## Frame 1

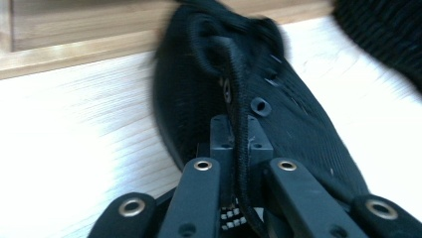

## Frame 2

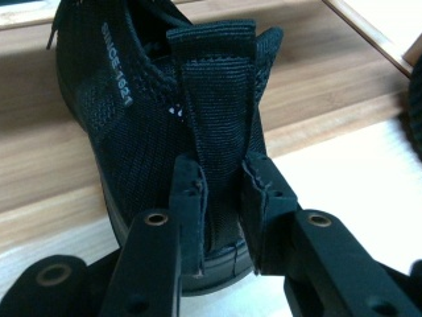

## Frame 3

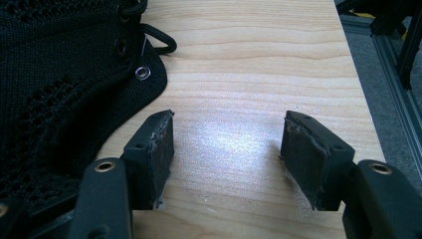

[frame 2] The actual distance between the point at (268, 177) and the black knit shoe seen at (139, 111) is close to 4.9 centimeters.
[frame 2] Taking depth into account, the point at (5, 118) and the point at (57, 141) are 4.6 centimeters apart.
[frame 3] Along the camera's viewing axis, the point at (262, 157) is 11.1 centimeters out.
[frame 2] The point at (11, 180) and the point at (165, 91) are 14.8 centimeters apart.
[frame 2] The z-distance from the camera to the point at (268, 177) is 8.7 centimeters.
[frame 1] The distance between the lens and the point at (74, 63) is 20.1 centimeters.
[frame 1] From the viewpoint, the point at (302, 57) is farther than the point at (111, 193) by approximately 10.2 centimeters.
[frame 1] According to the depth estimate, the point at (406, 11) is 23.3 centimeters from the camera.
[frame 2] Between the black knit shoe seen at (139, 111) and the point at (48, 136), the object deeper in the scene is the point at (48, 136).
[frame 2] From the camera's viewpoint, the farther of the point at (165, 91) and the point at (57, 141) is the point at (57, 141).
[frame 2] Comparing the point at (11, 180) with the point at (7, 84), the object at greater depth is the point at (7, 84).
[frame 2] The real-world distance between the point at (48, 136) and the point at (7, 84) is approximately 6.6 centimeters.
